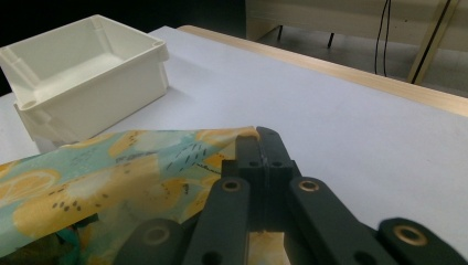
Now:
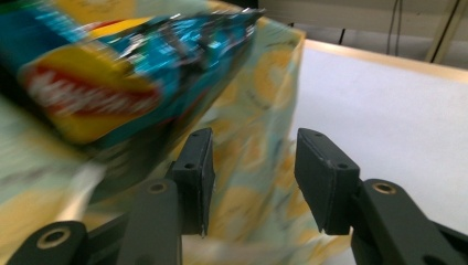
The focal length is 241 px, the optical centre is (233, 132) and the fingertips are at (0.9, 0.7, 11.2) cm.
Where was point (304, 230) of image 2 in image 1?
out of view
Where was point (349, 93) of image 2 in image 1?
[331, 121]
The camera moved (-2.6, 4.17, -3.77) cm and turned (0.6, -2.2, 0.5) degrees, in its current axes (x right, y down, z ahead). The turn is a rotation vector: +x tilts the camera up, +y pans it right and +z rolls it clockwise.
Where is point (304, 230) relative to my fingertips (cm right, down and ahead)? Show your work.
In image 1: out of view, so can't triangulate
Depth ~ 18.6 cm
Right of the camera = (x - centre x) * depth / focal length = (304 - 233) * 18.6 / 241 = 5.5 cm
Down from the camera = (y - centre y) * depth / focal length = (230 - 132) * 18.6 / 241 = 7.6 cm
Offset = (right, down, depth) - fingertips = (5.5, 7.6, 18.6) - (0.9, 0.7, 11.2) = (4.6, 6.9, 7.4) cm
If I closed now, would that point be between the fingertips? no
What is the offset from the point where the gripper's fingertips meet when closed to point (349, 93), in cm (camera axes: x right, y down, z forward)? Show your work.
In image 1: (331, 121)
Lens distortion: small
Corrected for the turn = (331, 121) rotated by (-0.6, 2.2, -0.5) degrees = (342, 122)
Shift in y = 122 - 93 = 29 px
Pixels from centre = 122 - 132 = -10 px
Depth = (focal length * move down - pixels from centre * move ahead) / shift = (241 * 4.17 - (-10) * (-3.77)) / 29 = (1004.97 - 37.7) / 29 = 967.27 / 29 = 33.4 cm
Right of the camera = (x - centre x) * depth / focal length = (349 - 233) * 33.4 / 241 = 16.1 cm
Down from the camera = (y - centre y) * depth / focal length = (93 - 132) * 33.4 / 241 = -5.4 cm
Offset = (right, down, depth) - fingertips = (16.1, -5.4, 33.4) - (0.9, 0.7, 11.2) = (15.2, -6.1, 22.2) cm
If I closed now, would that point be between the fingertips? no
